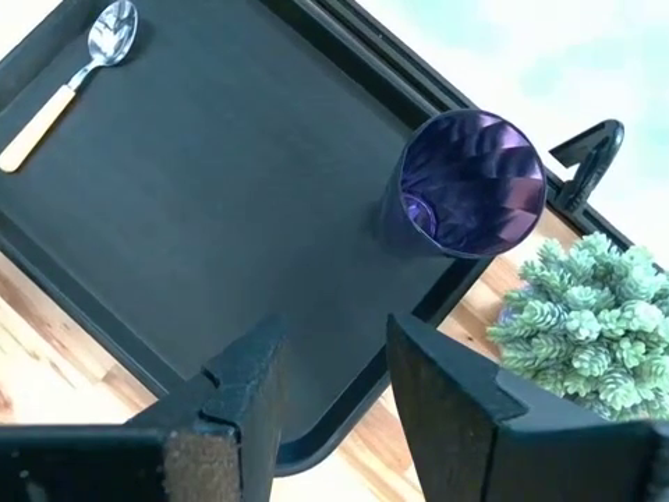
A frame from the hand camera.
How far is the plant in front of your fingers, counting only the gripper's forward direction?

15.9 cm

Per the end effector's camera, does it need to go up or down to point at the plant?

down

How far must the end effector move forward until its tips are level with the spoon at x=112, y=35?

37.9 cm

which way to nudge the arm for the spoon at x=112, y=35, left or right

left

For alignment with the purple cup, is a left correction of the hand required? Yes or no?

no

Camera view: the plant left or right of the gripper?

right

What's the vertical misalignment between the gripper heading and the spoon at x=112, y=35, seen in the wrist cam?

up by 9.8 cm

Teleop check — nudging the hand 10 cm forward, would it still be short of the purple cup? Yes or no?

yes

